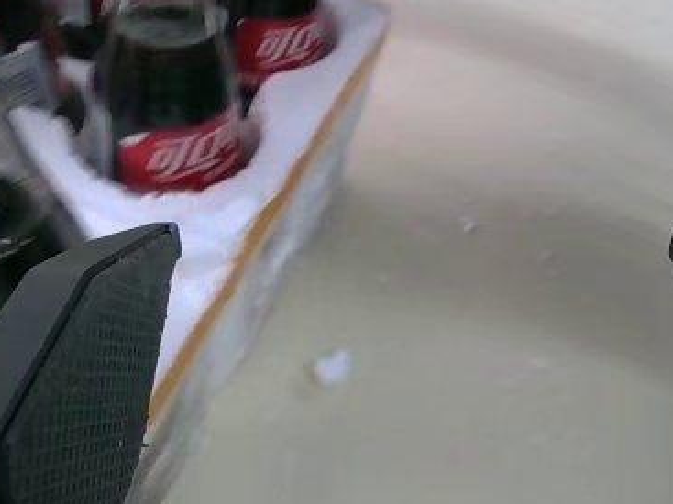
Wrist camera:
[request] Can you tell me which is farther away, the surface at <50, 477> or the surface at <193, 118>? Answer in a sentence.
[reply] That's the surface at <193, 118>.
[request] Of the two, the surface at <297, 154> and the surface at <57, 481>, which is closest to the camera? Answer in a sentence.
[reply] The surface at <57, 481> sits closer.
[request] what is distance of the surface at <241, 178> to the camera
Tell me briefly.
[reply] Estimated at 0.246 m.
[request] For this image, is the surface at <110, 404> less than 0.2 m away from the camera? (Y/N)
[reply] Y.
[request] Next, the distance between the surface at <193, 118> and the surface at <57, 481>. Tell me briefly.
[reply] Somewhere around 0.175 m.
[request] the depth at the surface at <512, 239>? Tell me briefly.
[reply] 0.369 m from the camera.
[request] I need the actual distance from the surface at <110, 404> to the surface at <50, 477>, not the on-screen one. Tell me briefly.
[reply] 0.014 m
